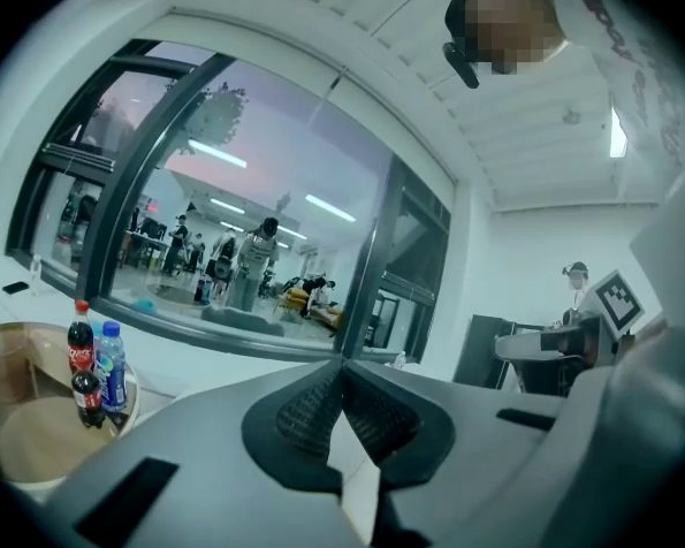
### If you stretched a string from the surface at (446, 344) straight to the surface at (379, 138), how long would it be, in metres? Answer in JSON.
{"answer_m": 2.05}

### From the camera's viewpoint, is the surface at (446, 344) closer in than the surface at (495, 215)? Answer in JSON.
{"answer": true}

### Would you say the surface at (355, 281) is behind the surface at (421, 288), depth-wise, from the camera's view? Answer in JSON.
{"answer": false}

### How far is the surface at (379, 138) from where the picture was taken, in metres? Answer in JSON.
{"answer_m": 1.23}

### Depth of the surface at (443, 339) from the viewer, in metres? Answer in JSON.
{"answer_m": 1.62}

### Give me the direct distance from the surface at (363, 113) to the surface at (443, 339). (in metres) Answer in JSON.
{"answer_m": 2.25}

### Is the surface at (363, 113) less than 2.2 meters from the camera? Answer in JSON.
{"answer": true}

